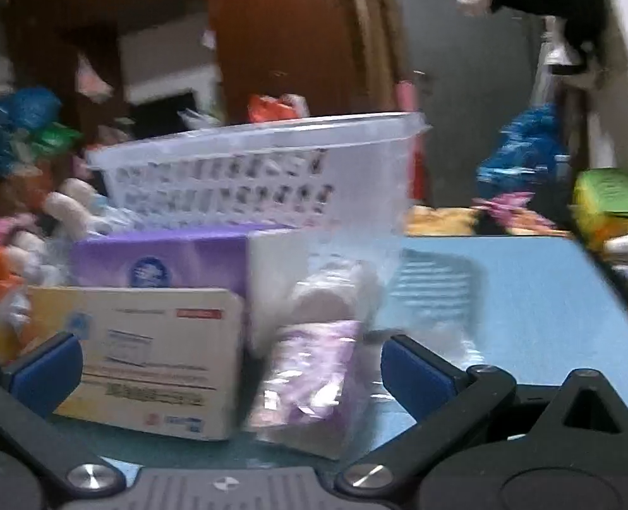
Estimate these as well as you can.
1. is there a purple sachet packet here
yes
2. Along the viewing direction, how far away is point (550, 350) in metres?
around 0.26 m
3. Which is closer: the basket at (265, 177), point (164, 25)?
the basket at (265, 177)
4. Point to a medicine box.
(157, 354)
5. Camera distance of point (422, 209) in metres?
around 1.42 m
